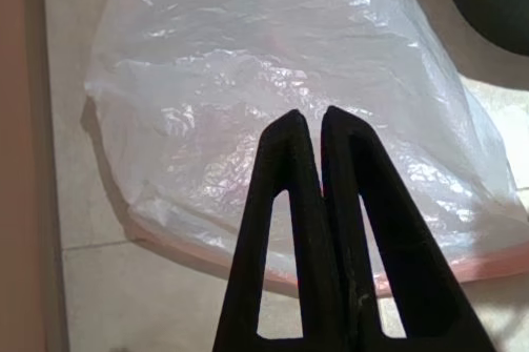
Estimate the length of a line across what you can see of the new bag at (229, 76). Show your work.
True span ≈ 31.7 cm
Edge pixels: (86, 73), (461, 82)
Span in the image = √((461 - 86)² + (82 - 73)²) = 375 px
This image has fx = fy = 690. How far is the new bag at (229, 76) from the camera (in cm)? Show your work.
Depth = focal length · true span / span in the image = 690 · 31.7 / 375 = 58.3 cm
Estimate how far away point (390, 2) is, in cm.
57.3
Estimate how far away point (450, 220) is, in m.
0.595
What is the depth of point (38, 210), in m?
0.617
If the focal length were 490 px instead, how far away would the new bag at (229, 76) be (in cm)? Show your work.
Depth = focal length · true span / span in the image = 490 · 31.7 / 375 = 41.4 cm
